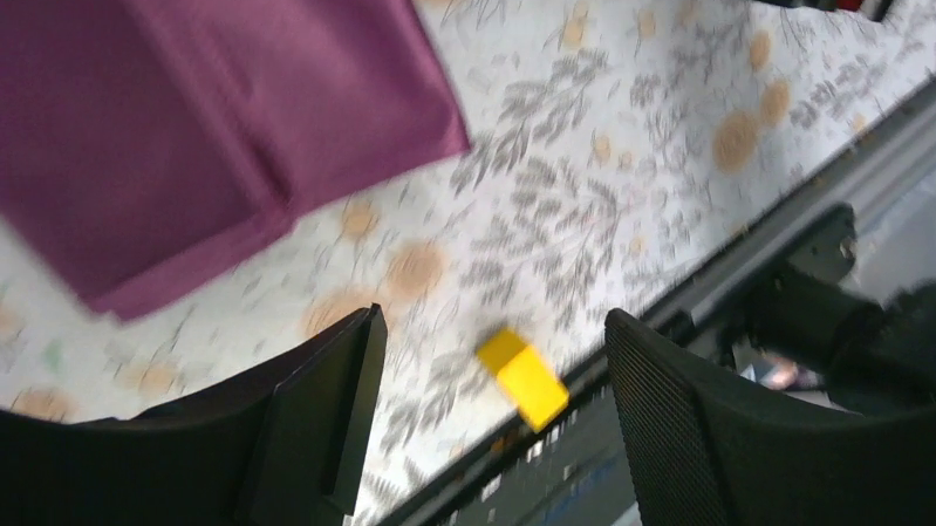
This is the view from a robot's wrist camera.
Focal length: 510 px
### The cloth at <225, 91> sideways from the fingers: how far?
A. 97 mm right
B. 97 mm left
B.

### distance from camera to the cloth at <225, 91>?
A. 391 mm
B. 181 mm
C. 84 mm
B.

